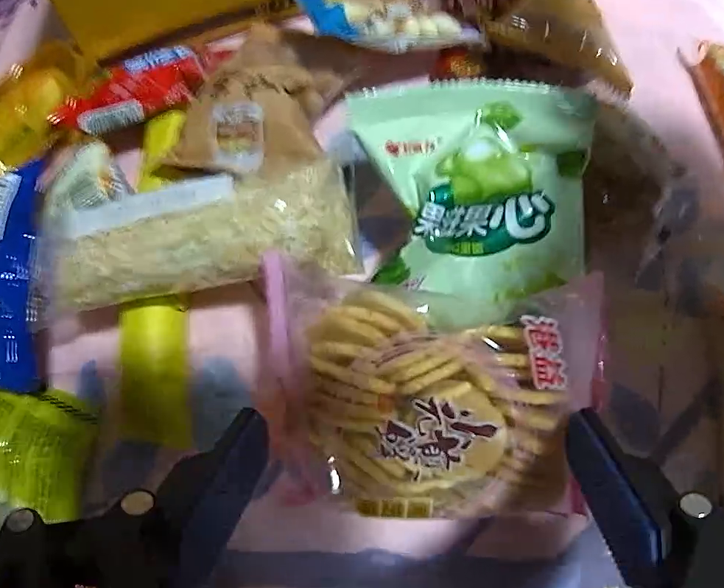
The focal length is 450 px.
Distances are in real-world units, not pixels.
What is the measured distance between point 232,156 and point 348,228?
0.163 feet

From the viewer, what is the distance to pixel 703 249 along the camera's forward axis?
0.533 feet

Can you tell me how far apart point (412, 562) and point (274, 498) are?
5.3 cm

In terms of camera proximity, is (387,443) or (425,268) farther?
(425,268)

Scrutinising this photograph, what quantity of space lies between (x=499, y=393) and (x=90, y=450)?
0.151 m

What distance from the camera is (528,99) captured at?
127 mm

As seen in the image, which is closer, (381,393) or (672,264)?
(381,393)

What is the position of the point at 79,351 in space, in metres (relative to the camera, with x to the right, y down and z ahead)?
(-0.116, 0.023, 0.158)

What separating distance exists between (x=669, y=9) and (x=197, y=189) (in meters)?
0.309

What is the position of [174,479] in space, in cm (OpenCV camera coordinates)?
(-3.9, 3.7, 8.1)

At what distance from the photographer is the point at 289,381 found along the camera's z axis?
0.413 ft

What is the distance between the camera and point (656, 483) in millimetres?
70

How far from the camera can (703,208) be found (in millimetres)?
168

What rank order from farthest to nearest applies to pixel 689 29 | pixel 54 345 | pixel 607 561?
pixel 689 29, pixel 54 345, pixel 607 561

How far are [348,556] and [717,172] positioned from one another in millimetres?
245

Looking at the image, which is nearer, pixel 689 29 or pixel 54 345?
pixel 54 345

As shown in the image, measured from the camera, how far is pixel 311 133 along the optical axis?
15.0cm

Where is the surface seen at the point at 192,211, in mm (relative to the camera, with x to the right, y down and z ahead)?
(-49, -23, 122)

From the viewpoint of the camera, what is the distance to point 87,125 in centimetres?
15.2

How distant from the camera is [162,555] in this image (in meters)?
0.065

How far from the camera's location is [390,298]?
4.96 inches

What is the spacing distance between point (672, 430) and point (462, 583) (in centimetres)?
10.2

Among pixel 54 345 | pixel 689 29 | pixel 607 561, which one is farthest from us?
pixel 689 29
